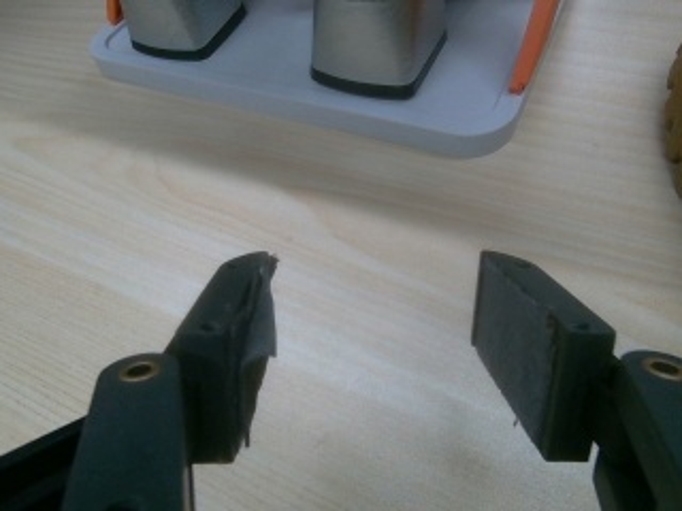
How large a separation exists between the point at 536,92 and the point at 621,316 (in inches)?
4.36

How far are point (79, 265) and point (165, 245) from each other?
37 millimetres

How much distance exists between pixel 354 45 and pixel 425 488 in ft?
0.53

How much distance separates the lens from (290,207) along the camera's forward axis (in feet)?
0.62

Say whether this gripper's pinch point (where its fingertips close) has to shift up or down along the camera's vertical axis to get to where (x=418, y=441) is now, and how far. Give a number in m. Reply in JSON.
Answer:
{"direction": "down", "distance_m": 0.048}

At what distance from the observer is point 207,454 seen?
0.07 meters

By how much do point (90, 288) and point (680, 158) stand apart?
227mm

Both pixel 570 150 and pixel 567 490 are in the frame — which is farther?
pixel 570 150

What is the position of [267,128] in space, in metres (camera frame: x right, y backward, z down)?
(-0.035, -0.218, -0.060)

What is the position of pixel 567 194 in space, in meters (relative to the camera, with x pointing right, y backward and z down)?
(0.086, -0.176, -0.023)

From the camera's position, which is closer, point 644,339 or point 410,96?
point 644,339

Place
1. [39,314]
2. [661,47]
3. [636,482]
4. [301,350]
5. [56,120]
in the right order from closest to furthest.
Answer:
[636,482] < [301,350] < [39,314] < [661,47] < [56,120]

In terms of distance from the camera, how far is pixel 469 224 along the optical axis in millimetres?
175

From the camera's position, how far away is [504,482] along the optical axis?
5.00 inches

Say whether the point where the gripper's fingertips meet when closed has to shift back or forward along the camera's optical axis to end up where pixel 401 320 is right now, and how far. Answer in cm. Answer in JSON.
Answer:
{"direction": "forward", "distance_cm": 4.4}

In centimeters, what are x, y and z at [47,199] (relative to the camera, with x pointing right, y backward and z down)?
(-13.7, -21.2, -2.6)

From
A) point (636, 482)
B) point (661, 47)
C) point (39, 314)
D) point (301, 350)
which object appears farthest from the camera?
point (661, 47)

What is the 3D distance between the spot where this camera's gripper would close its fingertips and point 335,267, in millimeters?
60

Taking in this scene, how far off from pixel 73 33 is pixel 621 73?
0.32m

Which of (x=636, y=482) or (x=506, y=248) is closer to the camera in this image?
(x=636, y=482)

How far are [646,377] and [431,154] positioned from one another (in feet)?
0.48

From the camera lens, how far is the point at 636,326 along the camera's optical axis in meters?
0.15

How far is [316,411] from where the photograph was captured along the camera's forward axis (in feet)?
0.47

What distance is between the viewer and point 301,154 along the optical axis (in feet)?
0.68

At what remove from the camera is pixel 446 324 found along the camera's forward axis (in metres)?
0.15

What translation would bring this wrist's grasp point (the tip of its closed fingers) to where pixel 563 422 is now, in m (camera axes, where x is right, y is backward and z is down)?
(0.028, 0.039, 0.020)

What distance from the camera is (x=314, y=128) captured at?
21.4 centimetres
